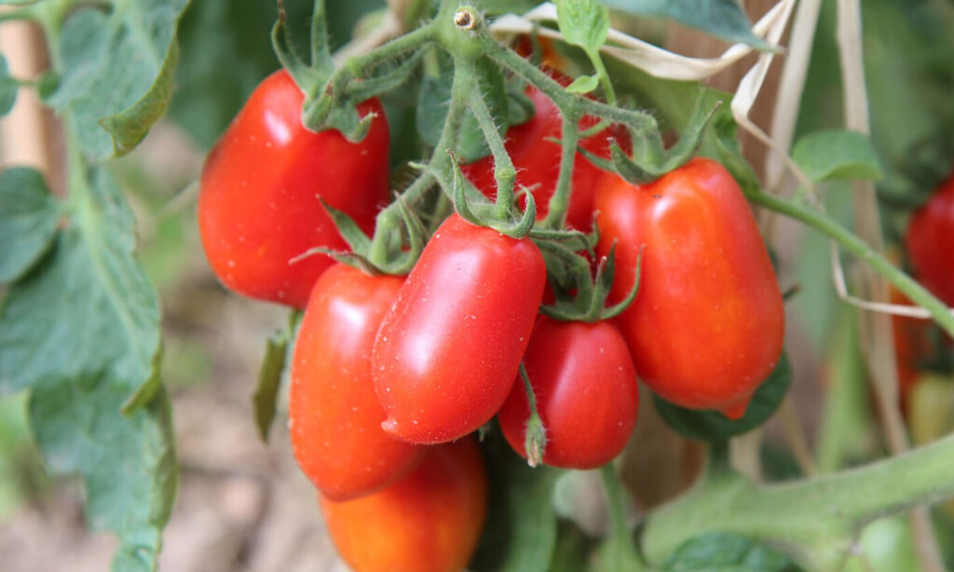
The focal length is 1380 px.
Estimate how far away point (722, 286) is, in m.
0.354
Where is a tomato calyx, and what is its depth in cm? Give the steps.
Pixel: (657, 150)
Endpoints: (606, 170), (721, 104)
Apparent span = √((721 − 606)² + (170 − 104)²) = 133 px
Physical span ≈ 3.4 cm
Depth = focal length × physical span / apparent span = 1380 × 3.4 / 133 = 35.3 cm
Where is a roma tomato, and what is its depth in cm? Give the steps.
Pixel: (693, 286)
Endpoints: (661, 177), (733, 417)
Apparent span = √((733 − 661)² + (417 − 177)²) = 251 px
Physical span ≈ 6.5 cm
Depth = focal length × physical span / apparent span = 1380 × 6.5 / 251 = 35.7 cm
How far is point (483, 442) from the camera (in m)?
0.440
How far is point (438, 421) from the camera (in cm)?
33.3
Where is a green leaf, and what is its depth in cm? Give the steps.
Pixel: (724, 423)
Endpoints: (675, 429), (791, 381)
Apparent span = √((791 − 675)² + (429 − 381)²) = 126 px
Physical span ≈ 4.0 cm
Depth = focal length × physical span / apparent span = 1380 × 4.0 / 126 = 43.8 cm
